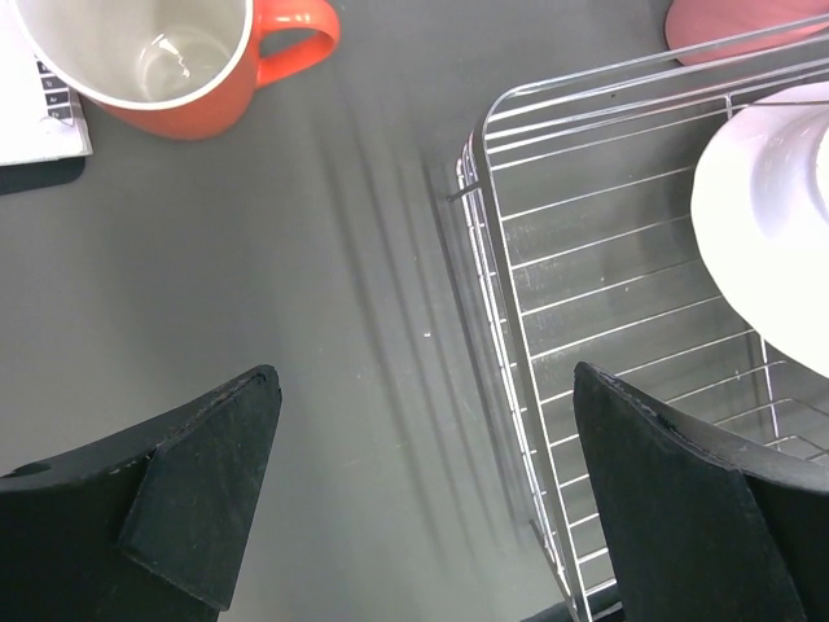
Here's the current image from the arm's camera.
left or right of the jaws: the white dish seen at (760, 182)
right
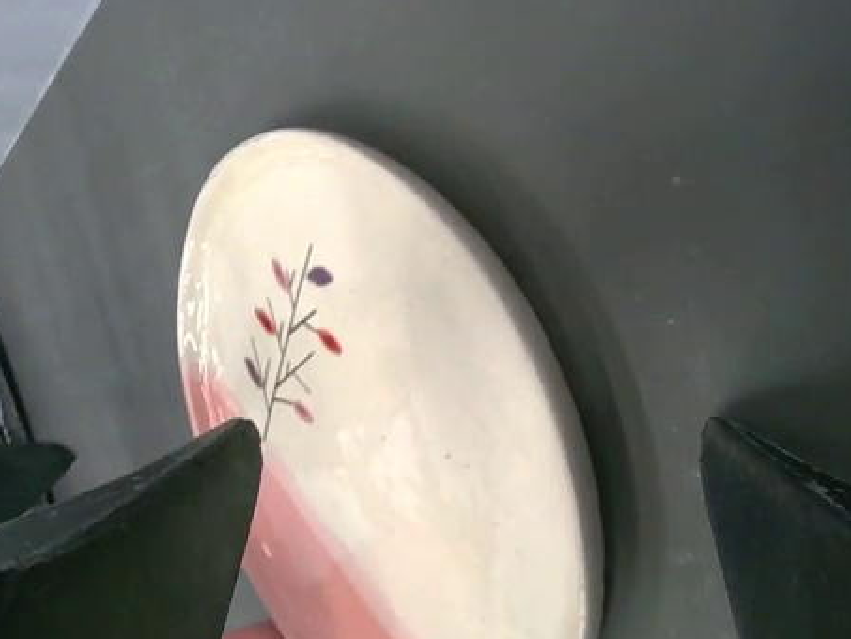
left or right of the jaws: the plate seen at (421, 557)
left
